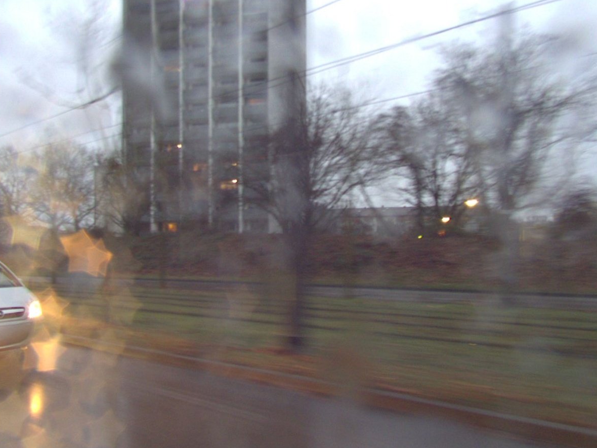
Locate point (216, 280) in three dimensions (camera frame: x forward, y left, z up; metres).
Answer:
(31.69, 5.24, -3.50)

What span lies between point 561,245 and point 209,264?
21672 mm

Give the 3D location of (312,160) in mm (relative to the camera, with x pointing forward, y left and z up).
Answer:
(37205, -982, 4439)

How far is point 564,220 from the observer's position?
2744 centimetres

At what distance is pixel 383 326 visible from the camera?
939 centimetres

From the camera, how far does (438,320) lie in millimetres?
10684

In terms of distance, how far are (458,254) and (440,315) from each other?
53.7 feet

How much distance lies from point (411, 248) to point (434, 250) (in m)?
1.53

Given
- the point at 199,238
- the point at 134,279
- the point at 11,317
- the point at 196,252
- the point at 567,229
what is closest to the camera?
the point at 11,317

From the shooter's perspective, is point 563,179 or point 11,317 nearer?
point 11,317

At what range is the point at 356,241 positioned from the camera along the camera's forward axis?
31550mm

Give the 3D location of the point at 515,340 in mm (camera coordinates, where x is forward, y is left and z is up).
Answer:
(7864, -3276, -1725)

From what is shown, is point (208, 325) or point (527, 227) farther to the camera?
point (527, 227)

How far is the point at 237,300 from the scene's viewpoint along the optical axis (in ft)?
52.7

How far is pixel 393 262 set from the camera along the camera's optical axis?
28.2m

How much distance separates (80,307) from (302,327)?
24.1 ft

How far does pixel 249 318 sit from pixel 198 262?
1090 inches

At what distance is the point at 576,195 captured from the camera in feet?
86.9

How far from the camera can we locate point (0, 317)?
24.2ft

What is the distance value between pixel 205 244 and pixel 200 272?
194 inches

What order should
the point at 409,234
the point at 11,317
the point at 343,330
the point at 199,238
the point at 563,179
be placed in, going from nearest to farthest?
1. the point at 11,317
2. the point at 343,330
3. the point at 563,179
4. the point at 409,234
5. the point at 199,238

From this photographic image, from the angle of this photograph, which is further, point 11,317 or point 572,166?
point 572,166

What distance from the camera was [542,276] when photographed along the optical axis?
23.1 m
